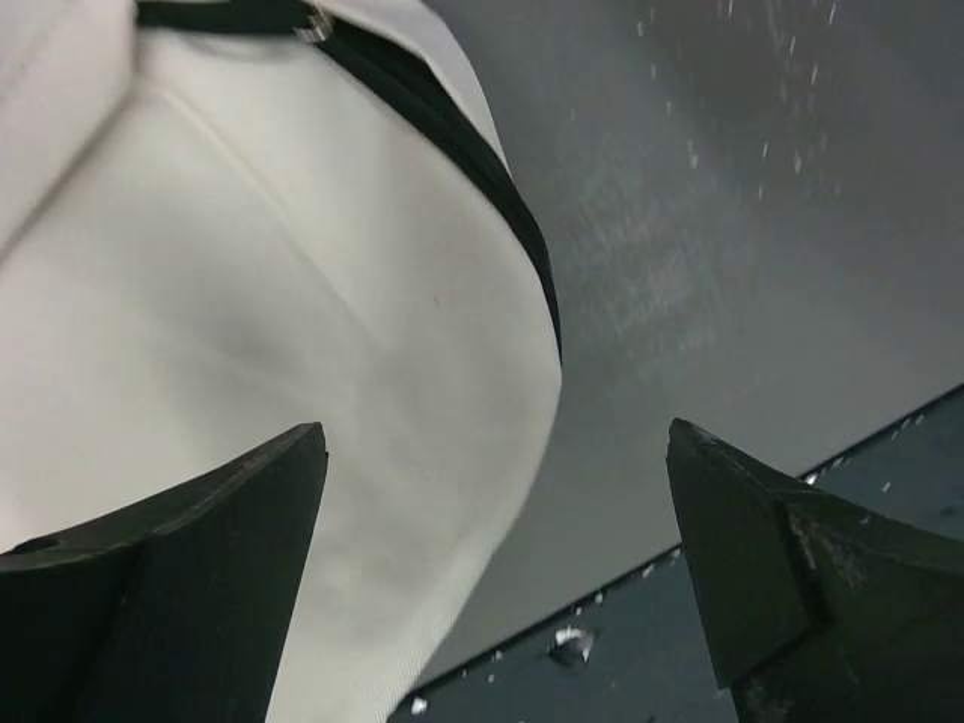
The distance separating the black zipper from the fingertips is 10.6 centimeters.
